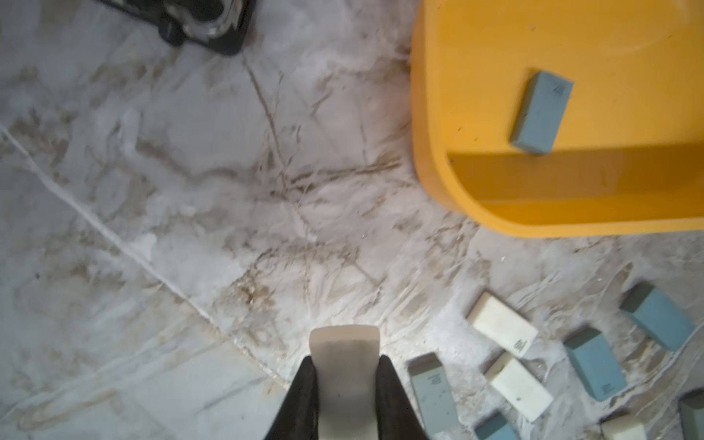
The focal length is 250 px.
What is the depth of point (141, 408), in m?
0.181
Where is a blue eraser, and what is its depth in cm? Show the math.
Position in the image: (548, 92)
Endpoints: (521, 106), (561, 119)
Apparent span = sqrt((561 - 521)^2 + (119 - 106)^2) = 42 px
True span: about 2.7 cm
Depth = focal length * true span / apparent span = 250 * 2.7 / 42 = 16.1 cm
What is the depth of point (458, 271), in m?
0.179
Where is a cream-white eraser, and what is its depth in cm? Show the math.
Position in the image: (509, 378)
Endpoints: (506, 399), (531, 374)
Apparent span = sqrt((531 - 506)^2 + (399 - 374)^2) = 35 px
True span: about 2.4 cm
Depth = focal length * true span / apparent span = 250 * 2.4 / 35 = 17.1 cm
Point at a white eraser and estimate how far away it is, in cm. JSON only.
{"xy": [622, 425], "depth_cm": 18.3}
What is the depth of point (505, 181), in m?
0.171
